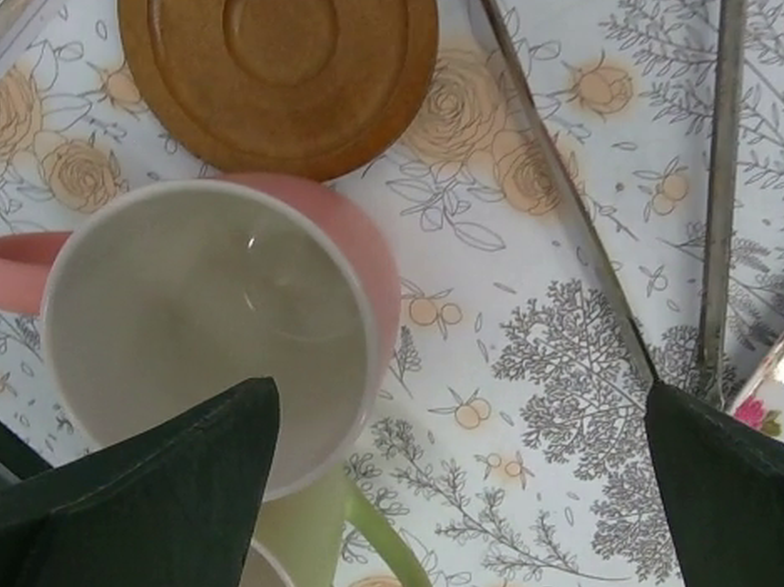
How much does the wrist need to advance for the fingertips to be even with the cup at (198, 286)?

Approximately 0.070 m.

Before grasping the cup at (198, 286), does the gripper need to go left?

Yes.

